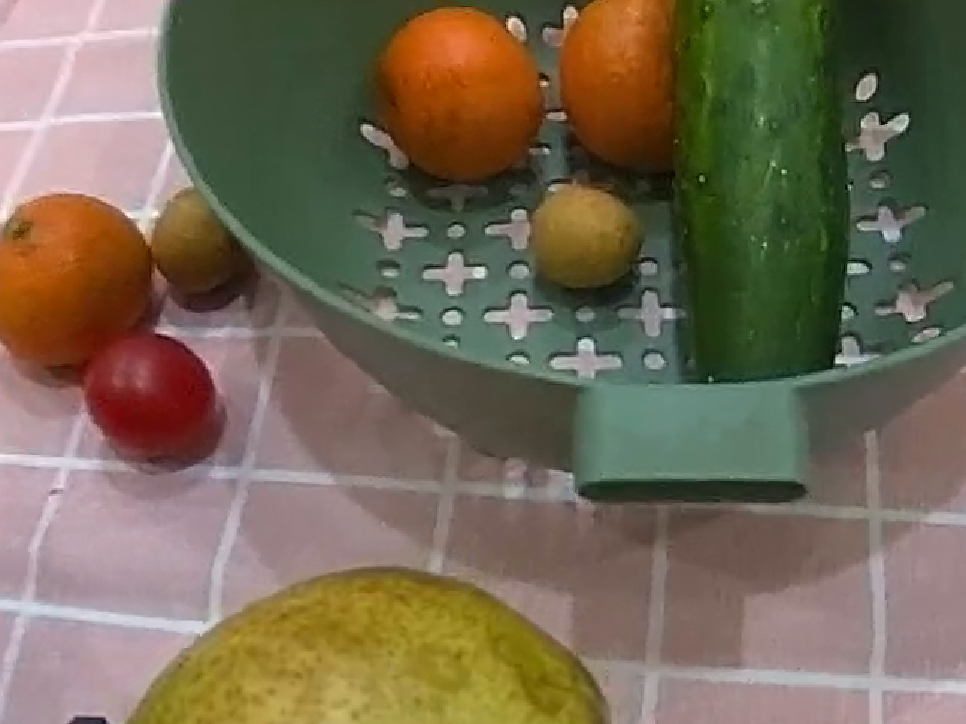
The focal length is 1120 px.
<question>Is a rightward move in the image the correct choice for getting from the red tomato at pixel (148, 390) to the cucumber? Return JSON.</question>
<answer>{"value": "yes"}</answer>
<question>Suppose wrapping paper unrolled sideways across the frame reached the cucumber first and the red tomato at pixel (148, 390) second. Which edge, left or right, did it start at? Return JSON.</question>
<answer>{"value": "right"}</answer>
<question>To drag a selection box from the center of the cucumber to the center of the red tomato at pixel (148, 390) in top-origin pixel coordinates, would the y displacement be negative or positive? Return JSON.</question>
<answer>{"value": "positive"}</answer>
